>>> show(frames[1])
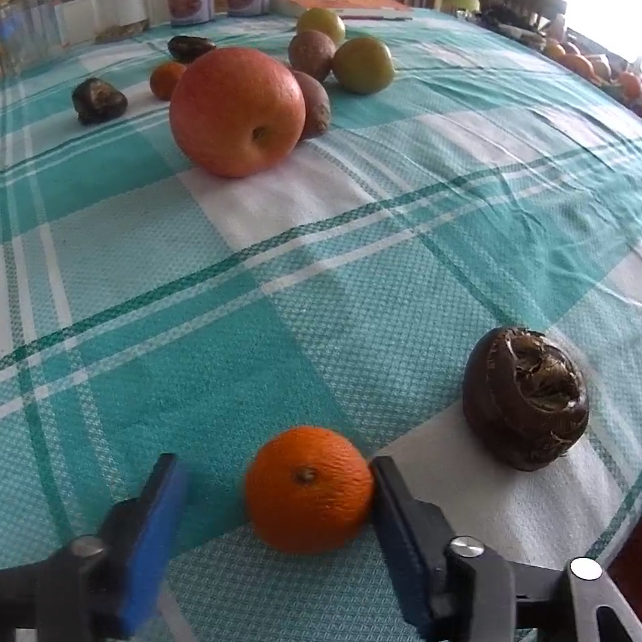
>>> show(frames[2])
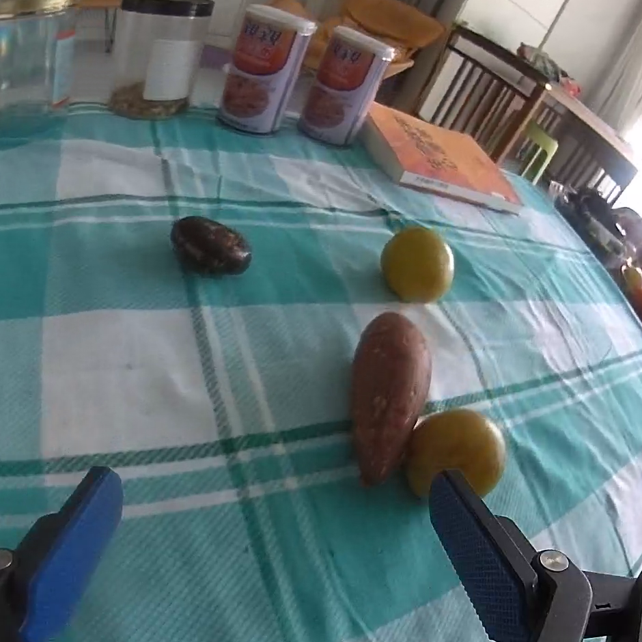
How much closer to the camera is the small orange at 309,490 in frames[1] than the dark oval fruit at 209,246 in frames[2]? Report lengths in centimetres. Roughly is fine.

12 cm

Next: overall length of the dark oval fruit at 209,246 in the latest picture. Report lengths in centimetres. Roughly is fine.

5 cm

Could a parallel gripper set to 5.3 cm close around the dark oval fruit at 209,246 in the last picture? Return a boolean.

true

